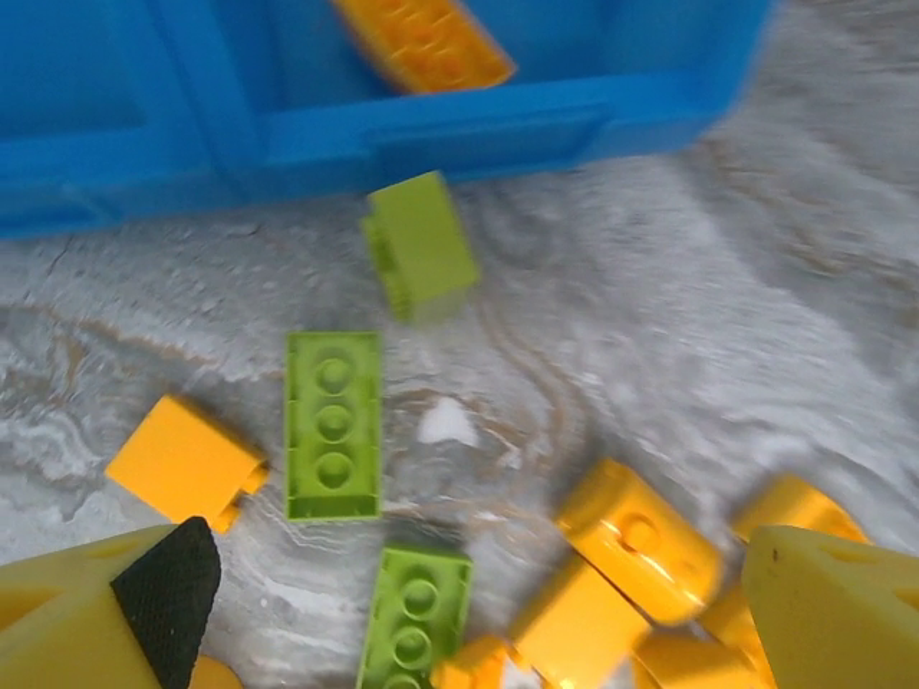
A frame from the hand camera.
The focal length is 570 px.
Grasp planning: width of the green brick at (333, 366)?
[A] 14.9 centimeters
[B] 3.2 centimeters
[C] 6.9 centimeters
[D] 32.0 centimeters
[B]
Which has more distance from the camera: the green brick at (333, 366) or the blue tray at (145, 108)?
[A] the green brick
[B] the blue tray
[A]
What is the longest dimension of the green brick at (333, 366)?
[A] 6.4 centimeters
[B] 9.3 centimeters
[A]
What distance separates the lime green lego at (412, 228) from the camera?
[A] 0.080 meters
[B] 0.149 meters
[B]
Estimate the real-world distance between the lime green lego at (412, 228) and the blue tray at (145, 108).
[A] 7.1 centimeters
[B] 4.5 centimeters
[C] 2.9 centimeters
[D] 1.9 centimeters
[A]
